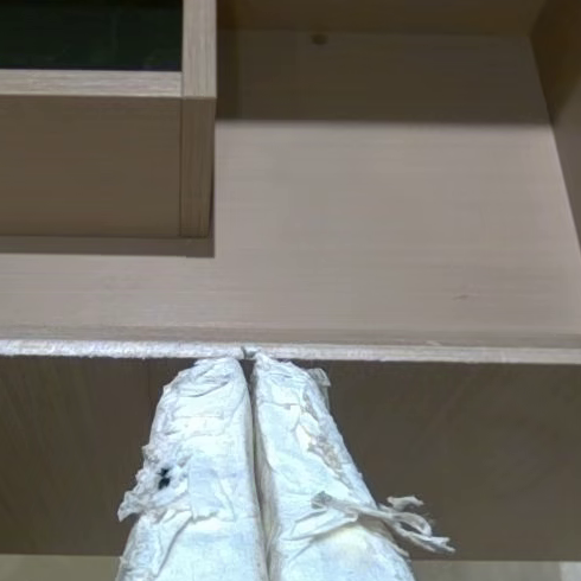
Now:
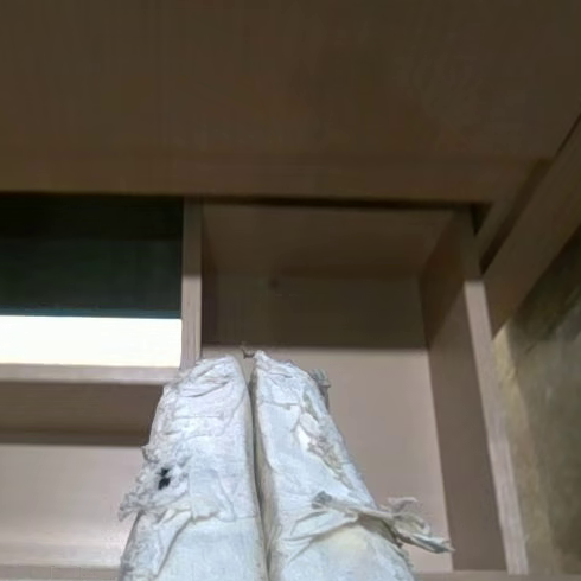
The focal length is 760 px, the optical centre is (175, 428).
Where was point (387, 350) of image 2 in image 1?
[487, 126]
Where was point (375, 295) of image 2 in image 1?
[465, 54]
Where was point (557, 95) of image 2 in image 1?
out of view
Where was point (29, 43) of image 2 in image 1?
out of view
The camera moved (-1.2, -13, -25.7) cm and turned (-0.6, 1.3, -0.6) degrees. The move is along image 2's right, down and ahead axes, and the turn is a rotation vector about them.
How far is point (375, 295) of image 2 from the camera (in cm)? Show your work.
Match in image 1: (465, 54)
Lens distortion: small
Without the rotation = (465, 54) rotated by (0.6, -1.3, 0.6) degrees = (451, 50)
Disparity in y = 50 − 295 = -245 px
Pixels from centre = 50 − 428 = -378 px
Depth = (focal length × move down − pixels from centre × move ahead) / disparity = (760 × (-13) − (-378) × (-25.7)) / (-245) = (-9880 − 9714.6) / (-245) = -19594.6 / (-245) = 80.0 cm
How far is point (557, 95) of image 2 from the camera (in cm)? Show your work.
Match in image 1: out of view, so can't triangulate
Depth ≈ 53.2 cm
